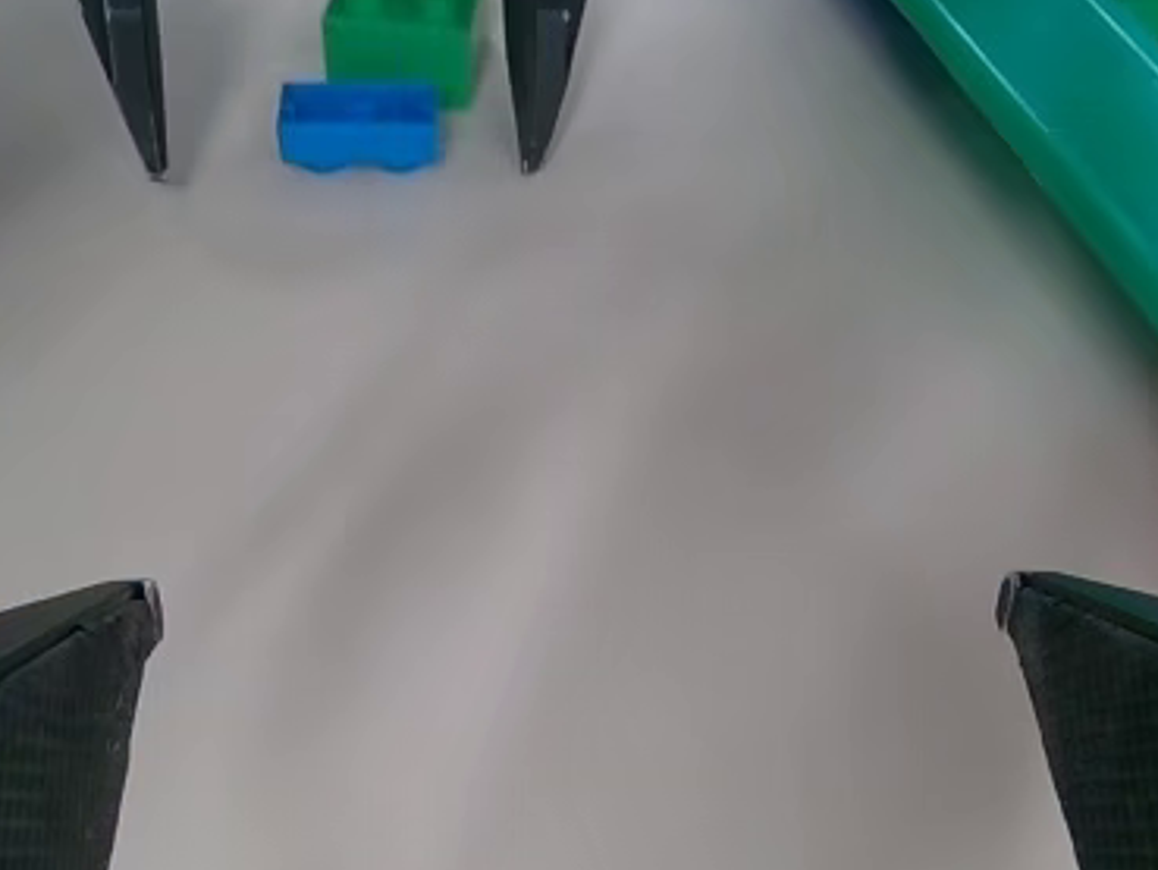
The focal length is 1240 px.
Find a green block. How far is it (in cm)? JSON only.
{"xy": [403, 10], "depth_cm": 26.1}
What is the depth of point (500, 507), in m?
0.21
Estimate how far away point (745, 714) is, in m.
0.18
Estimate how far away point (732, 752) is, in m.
0.18
